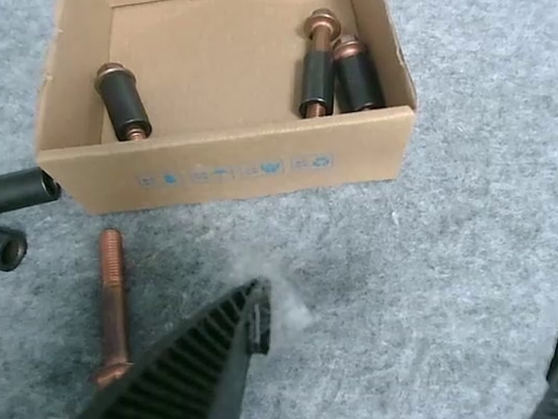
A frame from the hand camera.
depth of the spot at pixel (532,300)
a) 199 mm
b) 110 mm
Answer: a)
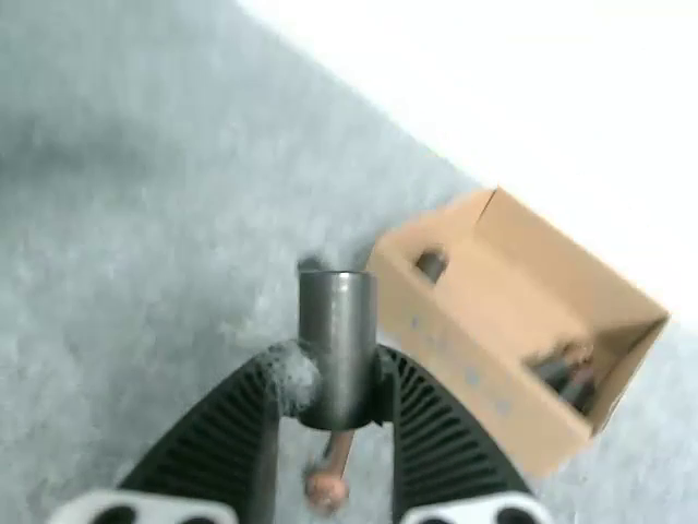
depth of the cardboard box at (513,326)
a) 362 mm
b) 718 mm
Answer: a)
